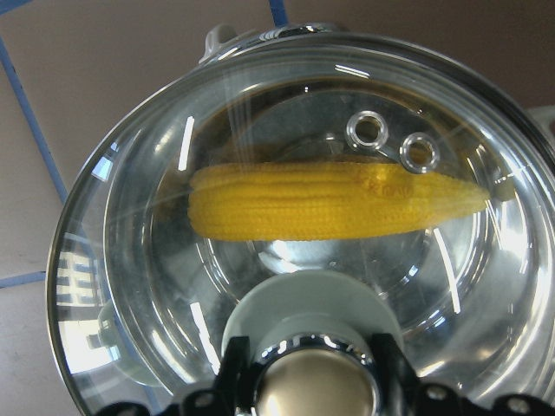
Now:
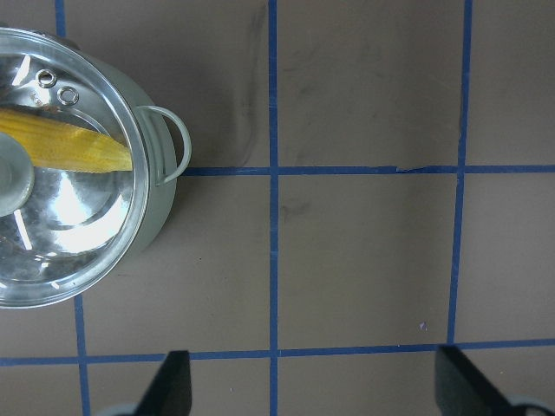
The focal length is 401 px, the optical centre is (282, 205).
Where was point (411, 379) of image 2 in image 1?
out of view
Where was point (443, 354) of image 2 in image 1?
on the gripper
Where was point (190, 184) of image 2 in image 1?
hidden
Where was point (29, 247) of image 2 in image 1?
hidden
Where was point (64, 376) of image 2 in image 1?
out of view
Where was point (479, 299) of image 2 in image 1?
out of view
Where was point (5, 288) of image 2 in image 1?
out of view
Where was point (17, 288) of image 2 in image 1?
out of view
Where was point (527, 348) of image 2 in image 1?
out of view
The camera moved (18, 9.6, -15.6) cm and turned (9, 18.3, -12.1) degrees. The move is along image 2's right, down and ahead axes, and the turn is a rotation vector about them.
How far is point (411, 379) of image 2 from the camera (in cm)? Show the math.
Match in image 1: out of view, so can't triangulate
Depth by eye ≈ 54.6 cm
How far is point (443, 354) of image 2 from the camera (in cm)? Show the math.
Match in image 1: it moves with the camera, so can't triangulate
Depth by eye ≈ 13.8 cm
